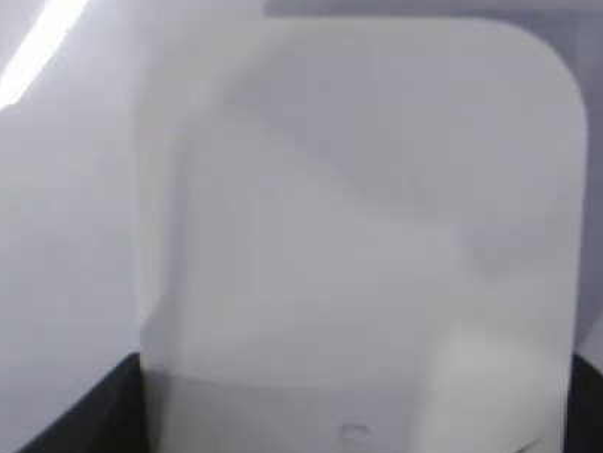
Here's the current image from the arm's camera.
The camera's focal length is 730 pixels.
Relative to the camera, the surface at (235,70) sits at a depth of 10 cm.
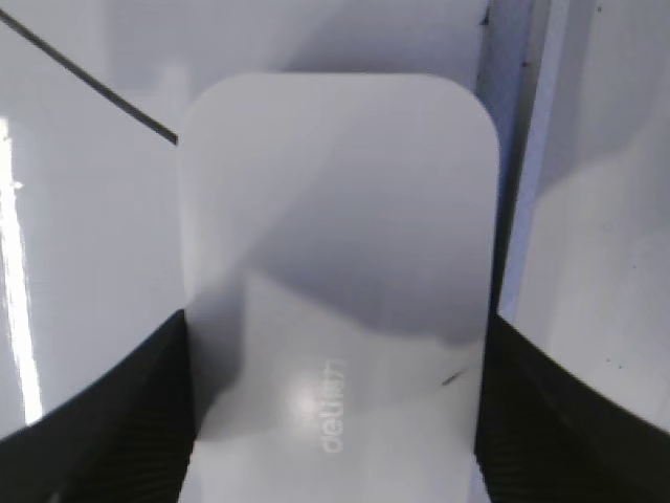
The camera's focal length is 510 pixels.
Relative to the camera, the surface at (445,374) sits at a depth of 11 cm.
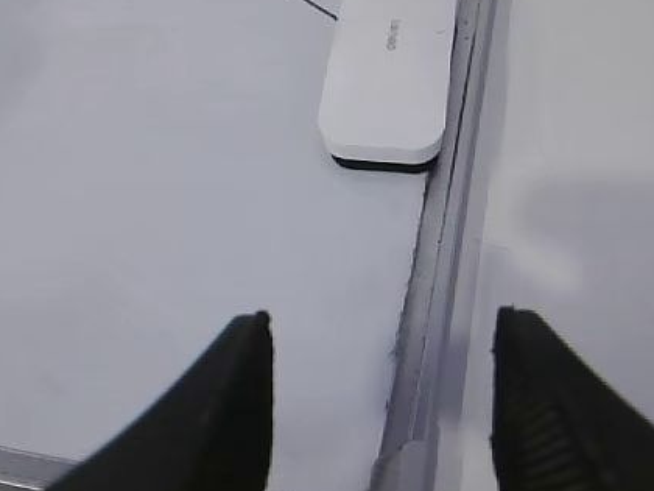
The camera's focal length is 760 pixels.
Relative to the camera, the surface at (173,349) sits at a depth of 34 cm.
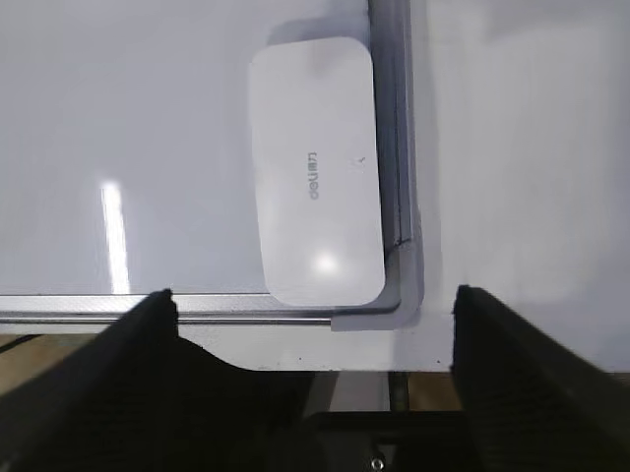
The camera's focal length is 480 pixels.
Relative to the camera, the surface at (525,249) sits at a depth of 26 cm.
